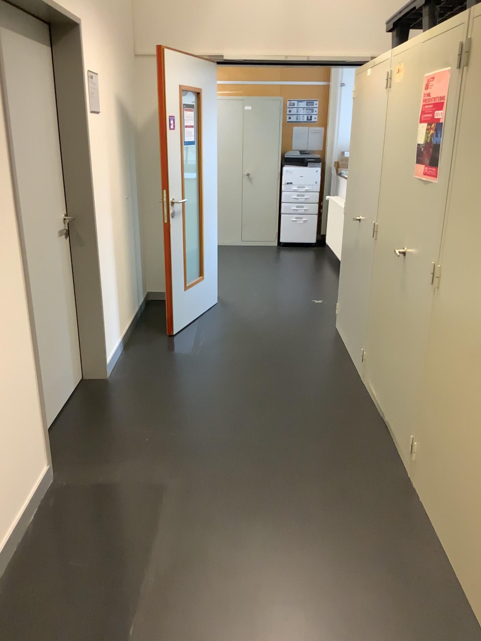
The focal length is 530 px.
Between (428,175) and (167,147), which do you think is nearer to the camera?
(428,175)

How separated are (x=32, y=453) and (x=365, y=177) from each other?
96.3 inches

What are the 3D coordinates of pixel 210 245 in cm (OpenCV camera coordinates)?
(-25, -60, 467)

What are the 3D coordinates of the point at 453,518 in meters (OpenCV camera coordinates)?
(0.77, 0.74, 1.93)

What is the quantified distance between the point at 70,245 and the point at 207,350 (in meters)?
1.25

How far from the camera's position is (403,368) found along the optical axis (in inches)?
100

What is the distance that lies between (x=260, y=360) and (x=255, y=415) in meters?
0.73

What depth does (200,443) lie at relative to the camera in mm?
2676

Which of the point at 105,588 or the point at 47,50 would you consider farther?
the point at 47,50

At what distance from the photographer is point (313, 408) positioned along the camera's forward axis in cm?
301

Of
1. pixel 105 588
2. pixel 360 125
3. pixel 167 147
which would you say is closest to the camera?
pixel 105 588

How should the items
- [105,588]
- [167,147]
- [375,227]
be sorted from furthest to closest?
[167,147]
[375,227]
[105,588]

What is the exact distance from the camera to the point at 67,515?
2.15m

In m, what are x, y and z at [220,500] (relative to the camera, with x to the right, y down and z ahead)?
(-0.08, 0.79, 2.26)

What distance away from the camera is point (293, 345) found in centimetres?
387

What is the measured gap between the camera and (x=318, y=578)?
6.13 feet

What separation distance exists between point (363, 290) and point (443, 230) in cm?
134

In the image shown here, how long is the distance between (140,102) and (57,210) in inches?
66.9

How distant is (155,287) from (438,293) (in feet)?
9.49

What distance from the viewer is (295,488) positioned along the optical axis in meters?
2.34

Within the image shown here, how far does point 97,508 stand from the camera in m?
2.20

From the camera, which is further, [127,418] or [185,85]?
[185,85]

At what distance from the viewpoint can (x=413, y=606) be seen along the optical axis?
176 centimetres
